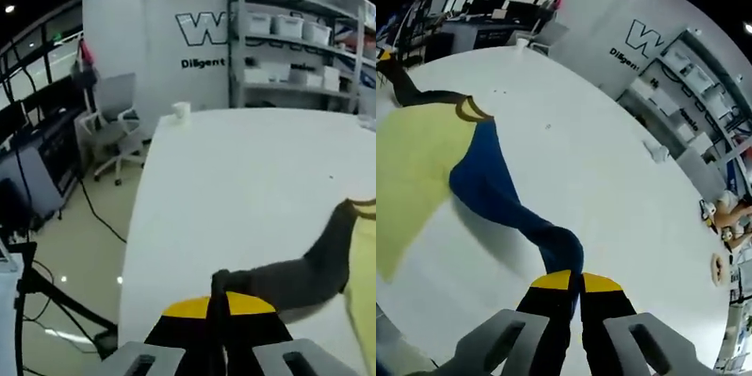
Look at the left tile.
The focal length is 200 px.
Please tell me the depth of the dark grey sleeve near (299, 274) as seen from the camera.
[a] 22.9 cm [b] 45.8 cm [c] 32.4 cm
[a]
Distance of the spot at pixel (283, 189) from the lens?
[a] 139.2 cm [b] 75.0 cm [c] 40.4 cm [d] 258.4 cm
[c]
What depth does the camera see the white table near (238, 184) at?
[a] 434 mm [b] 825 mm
[a]
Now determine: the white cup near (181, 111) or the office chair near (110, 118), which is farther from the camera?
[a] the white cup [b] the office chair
[b]
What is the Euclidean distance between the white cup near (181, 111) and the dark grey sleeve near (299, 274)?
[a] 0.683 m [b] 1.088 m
[a]
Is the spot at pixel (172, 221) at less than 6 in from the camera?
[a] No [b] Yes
[a]
